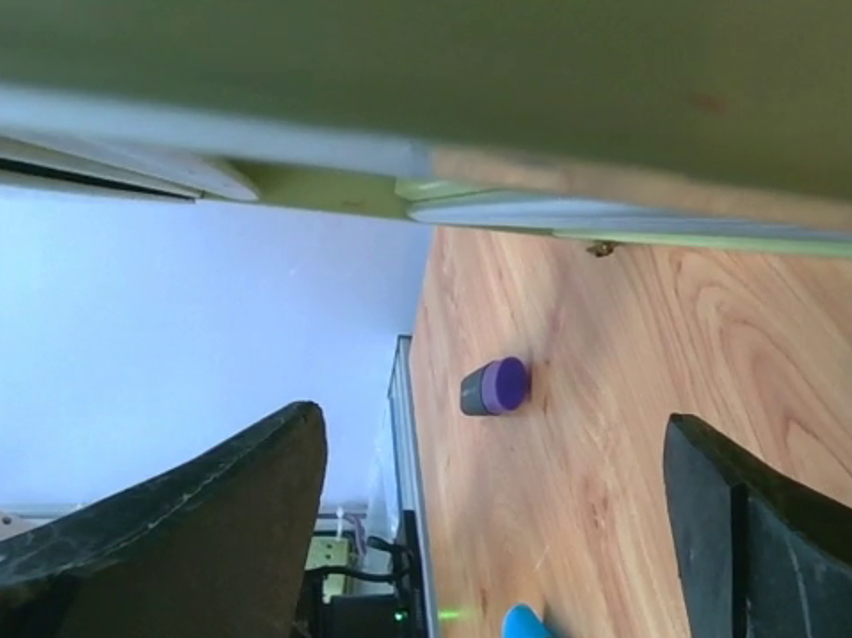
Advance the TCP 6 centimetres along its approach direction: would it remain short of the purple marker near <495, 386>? Yes.
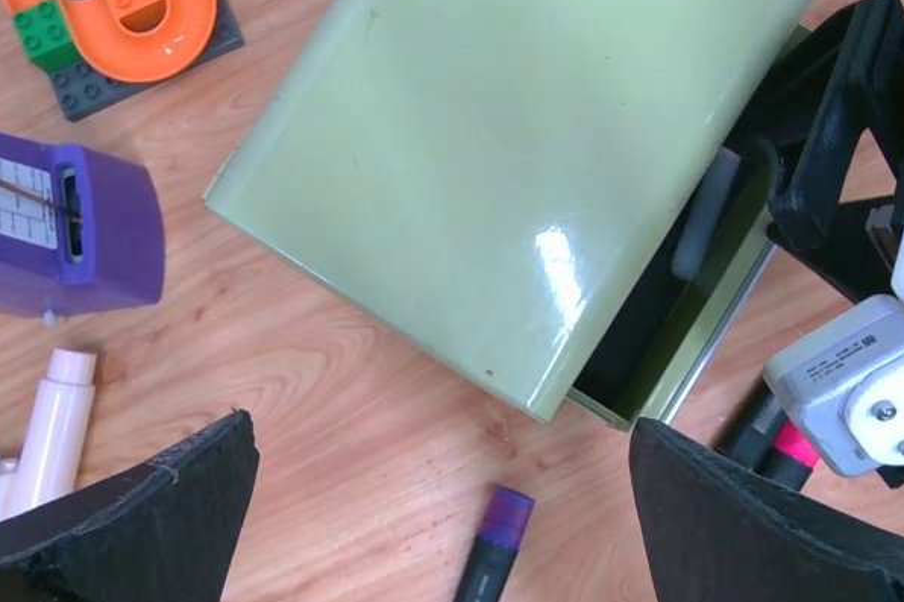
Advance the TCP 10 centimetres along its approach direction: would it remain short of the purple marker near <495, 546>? No.
